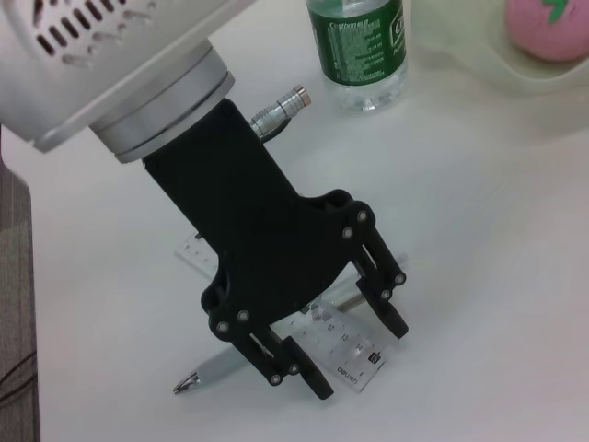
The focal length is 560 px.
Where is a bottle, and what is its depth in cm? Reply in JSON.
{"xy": [359, 46], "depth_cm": 34.9}
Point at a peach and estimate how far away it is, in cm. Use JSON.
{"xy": [550, 29], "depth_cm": 35.5}
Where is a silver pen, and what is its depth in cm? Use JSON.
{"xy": [217, 369], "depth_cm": 30.8}
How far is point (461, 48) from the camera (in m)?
0.355
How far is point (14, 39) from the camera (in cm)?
15.1
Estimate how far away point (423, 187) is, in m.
0.353
